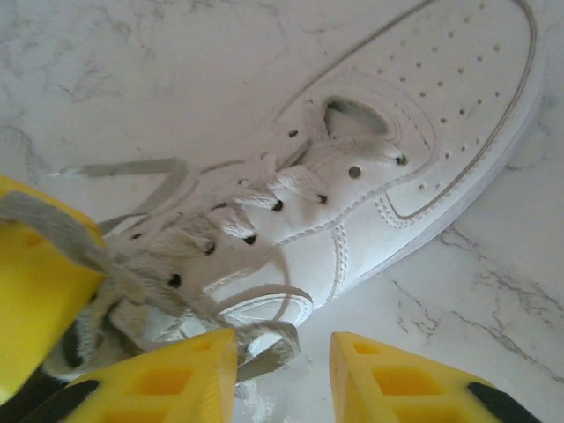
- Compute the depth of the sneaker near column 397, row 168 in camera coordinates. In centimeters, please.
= 10.6
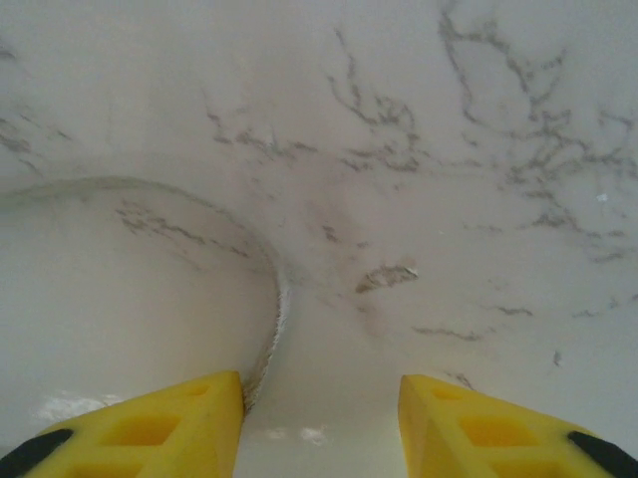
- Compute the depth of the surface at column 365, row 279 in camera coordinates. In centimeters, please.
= 9.3
